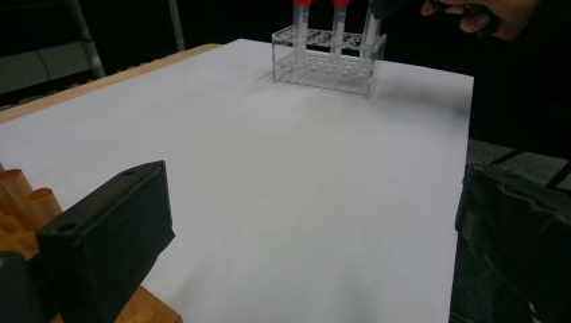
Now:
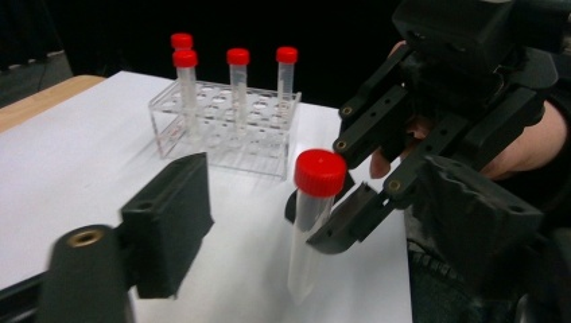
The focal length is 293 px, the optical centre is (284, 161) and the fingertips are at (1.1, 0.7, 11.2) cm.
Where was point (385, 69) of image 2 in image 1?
out of view
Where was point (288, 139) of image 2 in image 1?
[373, 68]
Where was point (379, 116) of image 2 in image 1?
out of view
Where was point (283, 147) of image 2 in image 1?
[369, 73]
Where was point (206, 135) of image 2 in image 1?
[310, 64]
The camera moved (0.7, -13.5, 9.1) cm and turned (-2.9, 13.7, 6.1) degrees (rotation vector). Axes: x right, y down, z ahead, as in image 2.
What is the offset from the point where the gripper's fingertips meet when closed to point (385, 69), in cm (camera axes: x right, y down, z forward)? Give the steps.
Same point in image 1: out of view, so can't triangulate
Depth by eye ≈ 16.7 cm
Right of the camera = (x − centre x) × depth / focal length = (385 − 284) × 16.7 / 293 = 5.8 cm
Down from the camera = (y − centre y) × depth / focal length = (69 − 161) × 16.7 / 293 = -5.2 cm
Offset = (right, down, depth) − fingertips = (5.8, -5.2, 16.7) − (1.1, 0.7, 11.2) = (4.7, -5.9, 5.5) cm
Would closing now pinch that exact spot? no
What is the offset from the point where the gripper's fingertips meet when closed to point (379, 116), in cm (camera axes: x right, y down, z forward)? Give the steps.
Same point in image 1: out of view, so can't triangulate
Depth by eye ≈ 15.5 cm
Right of the camera = (x − centre x) × depth / focal length = (379 − 284) × 15.5 / 293 = 5.0 cm
Down from the camera = (y − centre y) × depth / focal length = (116 − 161) × 15.5 / 293 = -2.4 cm
Offset = (right, down, depth) − fingertips = (5.0, -2.4, 15.5) − (1.1, 0.7, 11.2) = (3.9, -3.1, 4.3) cm
Would closing now pinch that exact spot? no
